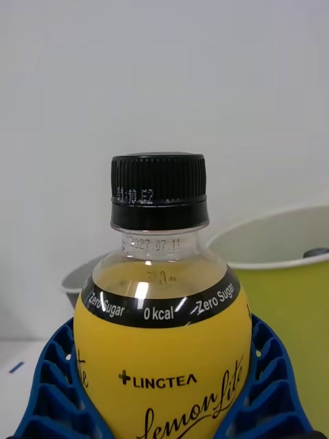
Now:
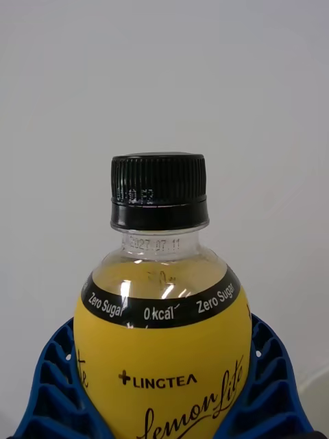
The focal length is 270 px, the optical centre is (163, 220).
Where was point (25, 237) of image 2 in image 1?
[37, 61]
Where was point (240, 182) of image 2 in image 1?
[252, 48]
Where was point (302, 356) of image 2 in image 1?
[249, 207]
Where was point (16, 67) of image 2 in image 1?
out of view
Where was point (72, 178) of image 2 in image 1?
[101, 7]
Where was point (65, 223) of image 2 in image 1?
[82, 55]
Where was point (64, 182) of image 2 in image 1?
[91, 10]
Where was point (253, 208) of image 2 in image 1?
[255, 75]
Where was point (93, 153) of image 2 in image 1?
out of view
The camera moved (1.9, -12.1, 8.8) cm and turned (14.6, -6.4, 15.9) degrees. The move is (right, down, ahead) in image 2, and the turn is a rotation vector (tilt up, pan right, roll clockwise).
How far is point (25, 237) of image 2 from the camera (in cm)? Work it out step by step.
In image 1: (37, 61)
Lens distortion: small
Corrected for the turn = (37, 61) rotated by (-14.6, 6.4, -15.9) degrees = (57, 177)
Disparity in y = 177 - 237 = -60 px
Pixels from centre = 177 - 220 = -43 px
Depth = (focal length * move down - pixels from centre * move ahead) / disparity = (270 * (-12.1) - (-43) * 8.8) / (-60) = (-3267 - (-378.4)) / (-60) = -2888.6 / (-60) = 48.1 cm
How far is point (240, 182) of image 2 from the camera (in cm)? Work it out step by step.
In image 1: (252, 48)
Lens distortion: small
Corrected for the turn = (252, 48) rotated by (-14.6, 6.4, -15.9) degrees = (235, 109)
Disparity in y = 109 - 182 = -73 px
Pixels from centre = 109 - 220 = -111 px
Depth = (focal length * move down - pixels from centre * move ahead) / disparity = (270 * (-12.1) - (-111) * 8.8) / (-73) = (-3267 - (-976.8)) / (-73) = -2290.2 / (-73) = 31.4 cm
